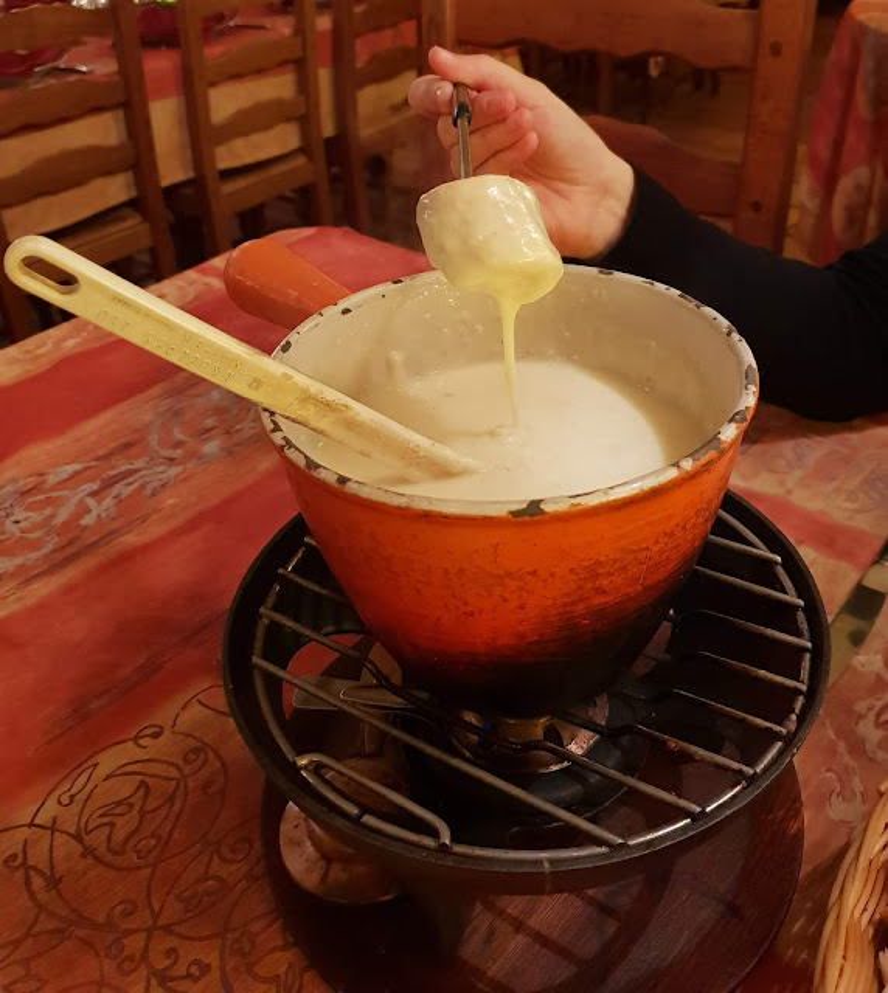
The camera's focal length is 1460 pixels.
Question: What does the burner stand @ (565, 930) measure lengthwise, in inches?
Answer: 8.1

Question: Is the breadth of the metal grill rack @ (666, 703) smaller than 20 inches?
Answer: yes

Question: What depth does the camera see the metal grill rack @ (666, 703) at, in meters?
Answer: 0.665

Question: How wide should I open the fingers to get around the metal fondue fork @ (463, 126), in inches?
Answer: 0.4

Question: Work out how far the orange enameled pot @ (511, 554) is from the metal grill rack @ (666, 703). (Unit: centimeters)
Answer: 16.9

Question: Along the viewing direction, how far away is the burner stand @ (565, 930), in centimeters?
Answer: 60.6

